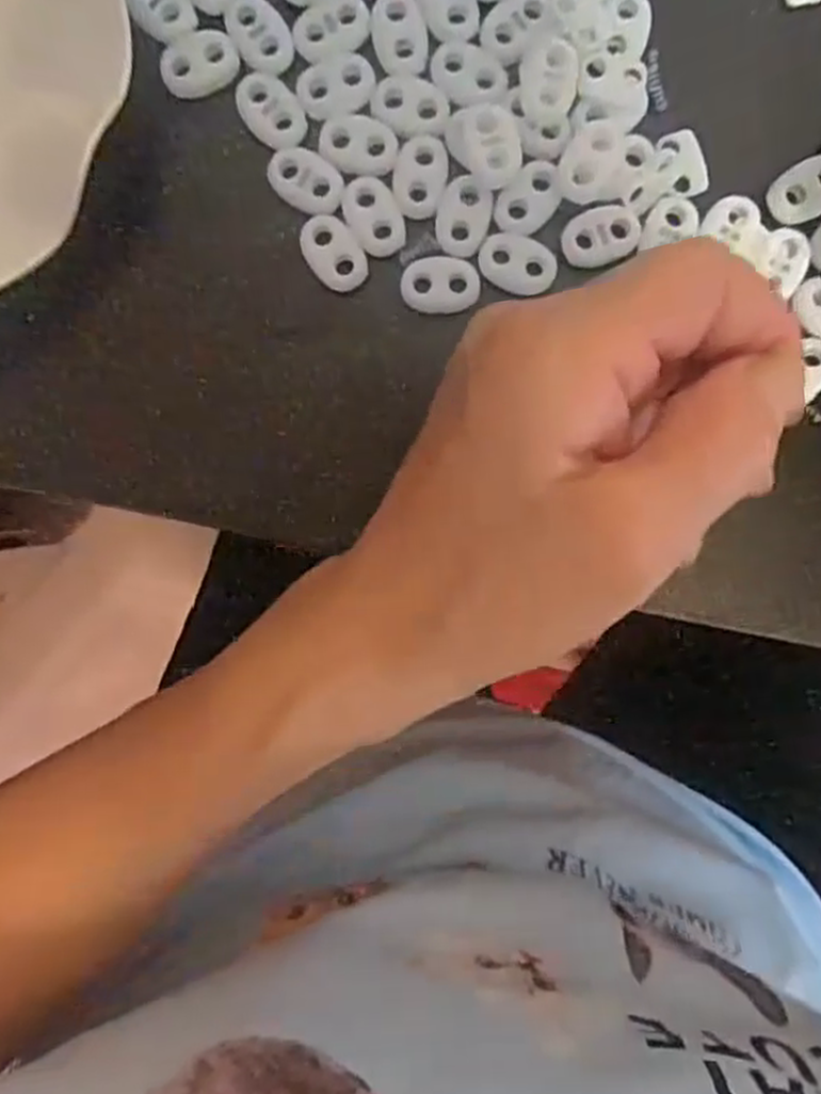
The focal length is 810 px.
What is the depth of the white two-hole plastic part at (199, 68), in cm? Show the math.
Endpoints: (159, 64), (240, 64)
True size ≈ 2.3 cm
Apparent size = 240 - 159 = 81 px
Depth = focal length · true size / apparent size = 810 · 2.3 / 81 = 23.0 cm
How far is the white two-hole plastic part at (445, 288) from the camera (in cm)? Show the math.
Endpoints: (400, 285), (480, 285)
True size ≈ 2.3 cm
Apparent size = 480 - 400 = 80 px
Depth = focal length · true size / apparent size = 810 · 2.3 / 80 = 23.3 cm
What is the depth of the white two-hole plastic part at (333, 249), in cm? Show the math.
Endpoints: (308, 219), (357, 288)
True size ≈ 2.4 cm
Apparent size = √((357 - 308)² + (288 - 219)²) = 85 px
Depth = focal length · true size / apparent size = 810 · 2.4 / 85 = 22.9 cm
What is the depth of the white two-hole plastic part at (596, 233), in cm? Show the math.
Endpoints: (560, 237), (640, 237)
True size ≈ 2.3 cm
Apparent size = 640 - 560 = 80 px
Depth = focal length · true size / apparent size = 810 · 2.3 / 80 = 23.3 cm
